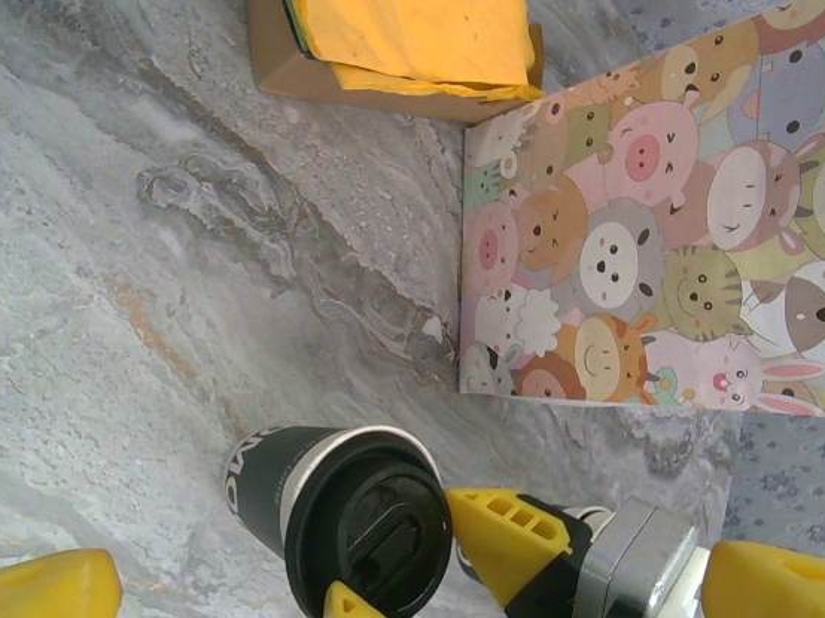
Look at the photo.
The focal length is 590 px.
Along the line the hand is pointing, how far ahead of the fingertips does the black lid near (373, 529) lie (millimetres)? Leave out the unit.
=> 128
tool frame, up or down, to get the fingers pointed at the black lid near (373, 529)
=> down
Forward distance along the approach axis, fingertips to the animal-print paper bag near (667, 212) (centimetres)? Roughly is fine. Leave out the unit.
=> 26
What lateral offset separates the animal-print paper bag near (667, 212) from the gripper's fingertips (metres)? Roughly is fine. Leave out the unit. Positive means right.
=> 0.14
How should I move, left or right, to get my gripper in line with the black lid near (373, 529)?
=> left
